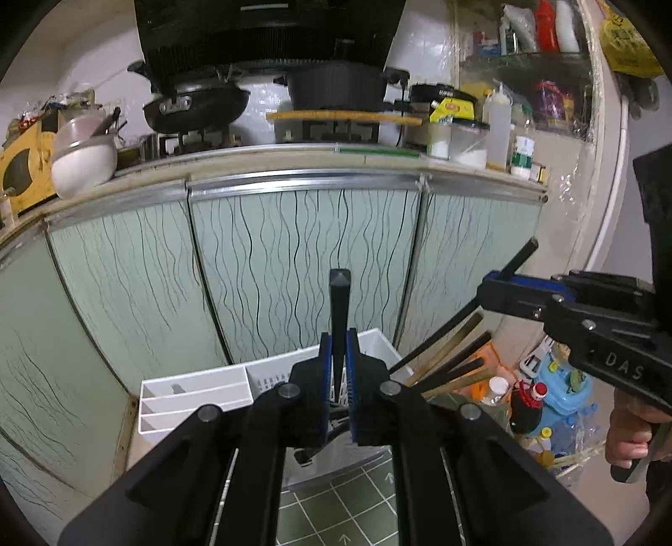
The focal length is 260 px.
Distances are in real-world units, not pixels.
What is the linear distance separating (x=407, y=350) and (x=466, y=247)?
33.5cm

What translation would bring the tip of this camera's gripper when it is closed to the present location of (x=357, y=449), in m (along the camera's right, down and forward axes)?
(0.022, 0.139, 0.091)

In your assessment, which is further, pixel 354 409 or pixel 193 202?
pixel 193 202

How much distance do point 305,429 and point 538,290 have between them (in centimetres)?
12.5

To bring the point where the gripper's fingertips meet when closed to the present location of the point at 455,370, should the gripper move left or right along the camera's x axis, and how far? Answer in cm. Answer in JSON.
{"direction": "right", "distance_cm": 8.7}

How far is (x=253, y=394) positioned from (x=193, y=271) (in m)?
0.371

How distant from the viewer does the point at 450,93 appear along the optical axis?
2.025 ft

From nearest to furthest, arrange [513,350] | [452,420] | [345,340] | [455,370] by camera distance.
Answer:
[452,420] < [345,340] < [455,370] < [513,350]

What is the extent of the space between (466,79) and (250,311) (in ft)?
3.948

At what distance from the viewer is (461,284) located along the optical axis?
0.617 metres

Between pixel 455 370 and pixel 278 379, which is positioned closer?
pixel 455 370

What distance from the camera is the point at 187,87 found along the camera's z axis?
1.336 feet

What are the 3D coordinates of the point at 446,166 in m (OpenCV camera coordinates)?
(0.227, -0.230, 0.463)

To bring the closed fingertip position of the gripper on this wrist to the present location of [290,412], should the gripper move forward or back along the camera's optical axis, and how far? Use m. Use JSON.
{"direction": "back", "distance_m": 0.058}

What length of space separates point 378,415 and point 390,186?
459 mm

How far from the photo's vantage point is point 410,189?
0.473m

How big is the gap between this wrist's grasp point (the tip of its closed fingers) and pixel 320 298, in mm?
440

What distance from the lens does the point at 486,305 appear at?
0.129 meters

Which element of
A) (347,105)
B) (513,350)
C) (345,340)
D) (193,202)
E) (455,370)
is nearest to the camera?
(345,340)

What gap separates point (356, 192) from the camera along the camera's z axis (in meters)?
0.460

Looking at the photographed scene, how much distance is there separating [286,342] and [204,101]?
63.8 centimetres

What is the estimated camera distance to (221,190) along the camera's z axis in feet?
1.334

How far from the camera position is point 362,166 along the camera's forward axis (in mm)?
436

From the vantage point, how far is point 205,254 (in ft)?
1.511

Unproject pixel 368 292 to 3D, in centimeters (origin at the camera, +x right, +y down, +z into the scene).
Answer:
(7.5, 3.1, 58.5)

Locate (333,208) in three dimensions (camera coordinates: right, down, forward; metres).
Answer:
(-0.004, -0.130, 0.469)
